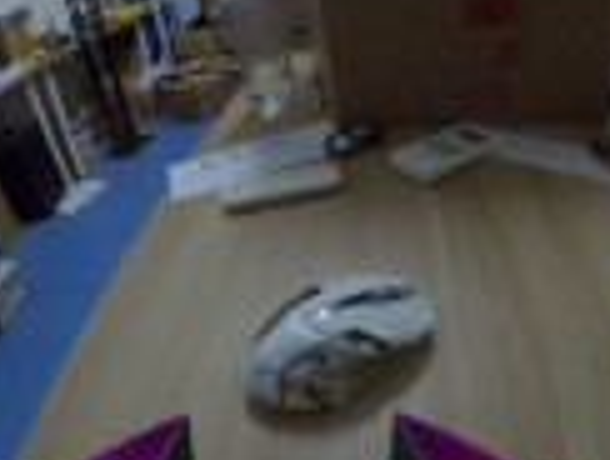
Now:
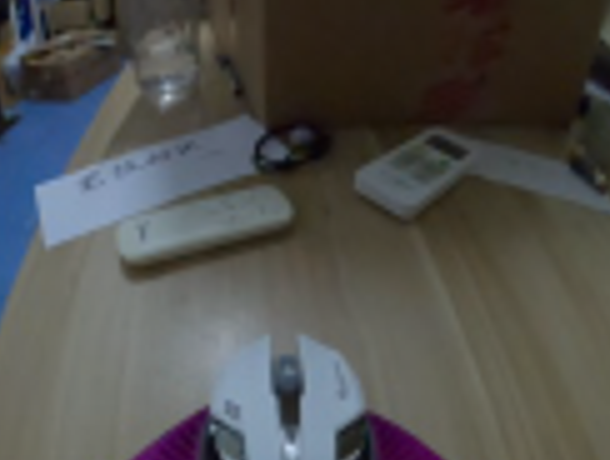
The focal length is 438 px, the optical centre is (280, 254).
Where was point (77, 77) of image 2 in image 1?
[209, 101]
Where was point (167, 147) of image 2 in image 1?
[265, 142]
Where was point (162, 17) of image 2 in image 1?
[261, 49]
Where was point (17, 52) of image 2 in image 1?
[148, 76]
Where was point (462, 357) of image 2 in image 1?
[440, 266]
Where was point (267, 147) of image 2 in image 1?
[335, 140]
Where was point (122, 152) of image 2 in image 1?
[233, 145]
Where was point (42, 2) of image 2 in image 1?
[170, 30]
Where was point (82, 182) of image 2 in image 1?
[202, 163]
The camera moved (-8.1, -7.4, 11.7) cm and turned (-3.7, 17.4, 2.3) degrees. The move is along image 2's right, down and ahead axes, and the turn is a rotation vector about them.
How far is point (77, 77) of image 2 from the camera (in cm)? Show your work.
Match in image 1: (209, 101)
Lens distortion: too large to triangulate
Estimated depth ≈ 215.5 cm
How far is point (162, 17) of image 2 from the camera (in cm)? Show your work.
Match in image 1: (261, 49)
Lens distortion: too large to triangulate
Estimated depth ≈ 37.7 cm
